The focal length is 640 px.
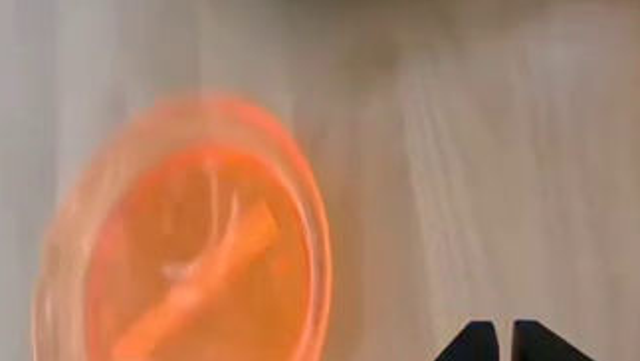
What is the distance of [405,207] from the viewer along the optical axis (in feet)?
0.751

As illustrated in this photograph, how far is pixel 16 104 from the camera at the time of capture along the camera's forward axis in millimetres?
380

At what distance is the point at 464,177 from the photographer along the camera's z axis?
218 mm

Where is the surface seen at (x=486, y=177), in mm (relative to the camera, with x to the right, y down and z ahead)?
(56, -1, 214)

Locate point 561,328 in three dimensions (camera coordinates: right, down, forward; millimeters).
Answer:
(74, 45, 186)

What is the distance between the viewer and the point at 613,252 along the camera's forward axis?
0.183 m

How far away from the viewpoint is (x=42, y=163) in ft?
1.166

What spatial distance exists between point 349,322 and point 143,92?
0.521ft

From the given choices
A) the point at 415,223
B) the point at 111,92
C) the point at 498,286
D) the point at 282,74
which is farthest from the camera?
the point at 111,92

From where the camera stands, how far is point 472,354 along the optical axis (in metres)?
0.086

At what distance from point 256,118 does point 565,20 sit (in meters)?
0.130

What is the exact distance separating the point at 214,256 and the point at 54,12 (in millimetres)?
186

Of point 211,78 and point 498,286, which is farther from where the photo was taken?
point 211,78

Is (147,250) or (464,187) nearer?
(464,187)

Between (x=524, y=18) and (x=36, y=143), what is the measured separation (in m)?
0.257

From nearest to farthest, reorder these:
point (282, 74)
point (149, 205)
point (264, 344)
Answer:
1. point (264, 344)
2. point (282, 74)
3. point (149, 205)

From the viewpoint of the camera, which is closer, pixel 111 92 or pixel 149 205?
pixel 149 205

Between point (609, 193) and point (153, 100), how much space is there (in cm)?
21.3

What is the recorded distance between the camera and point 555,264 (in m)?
0.192

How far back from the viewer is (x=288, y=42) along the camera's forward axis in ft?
0.921

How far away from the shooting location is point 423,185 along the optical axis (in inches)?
8.94

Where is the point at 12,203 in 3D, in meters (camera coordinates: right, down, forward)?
(-0.153, 0.013, 0.361)

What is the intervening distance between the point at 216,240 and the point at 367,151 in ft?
0.250
